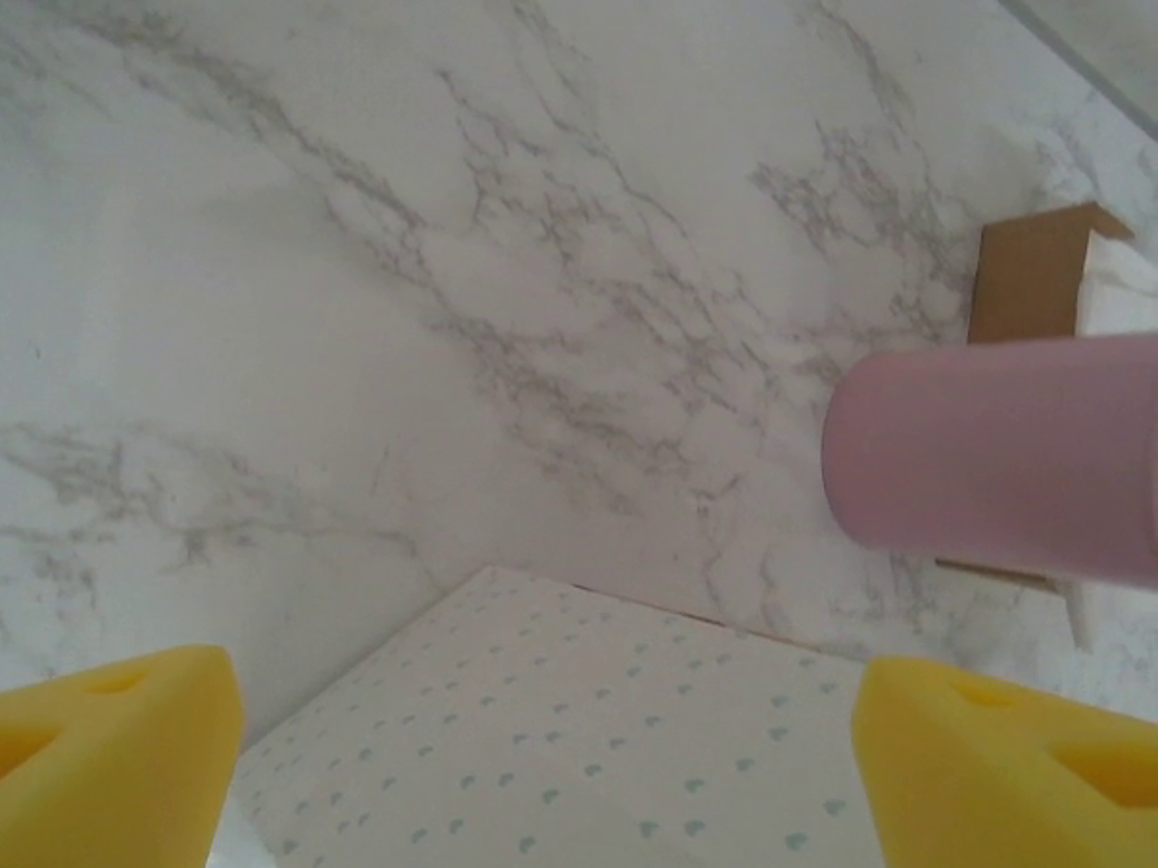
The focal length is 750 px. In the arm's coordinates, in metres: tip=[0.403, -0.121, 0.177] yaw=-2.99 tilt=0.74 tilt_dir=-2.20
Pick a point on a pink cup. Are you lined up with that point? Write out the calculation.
Pink cup: pixel (1005, 471)
Where the gripper would land, going straight down: (266, 545)
Error right in the image ~ 0.270 m
Error up in the image ~ 0.025 m
Image right, in the arm's axes = (cos(yaw), sin(yaw)) = (cos(-2.99), sin(-2.99)) = (-0.989, -0.151)
Image up, in the arm's axes = (-sin(yaw), cos(yaw)) = (0.151, -0.989)
Move = error right * image right + error up * image up = 0.270 * (-0.989, -0.151) + 0.025 * (0.151, -0.989) = (-0.263, -0.065) m
New position = tip + move = (0.403, -0.121) + (-0.263, -0.065) = (0.140, -0.186) m
Length of the move = sqrt((-0.263)**2 + (-0.065)**2) = 0.271 m
Lined up (within 0.02 m)? 0.271 >= 0.02, so no
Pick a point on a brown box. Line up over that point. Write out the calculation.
Brown box: pixel (1032, 279)
Where the gripper would land, going straight down: (266, 545)
Error right in the image ~ 0.393 m
Error up in the image ~ 0.128 m
Image right, in the arm's axes = (cos(yaw), sin(yaw)) = (cos(-2.99), sin(-2.99)) = (-0.989, -0.151)
Image up, in the arm's axes = (-sin(yaw), cos(yaw)) = (0.151, -0.989)
Move = error right * image right + error up * image up = 0.393 * (-0.989, -0.151) + 0.128 * (0.151, -0.989) = (-0.369, -0.186) m
New position = tip + move = (0.403, -0.121) + (-0.369, -0.186) = (0.034, -0.307) m
Length of the move = sqrt((-0.369)**2 + (-0.186)**2) = 0.413 m
Lined up already (within 0.02 m)? 0.413 >= 0.02, so no
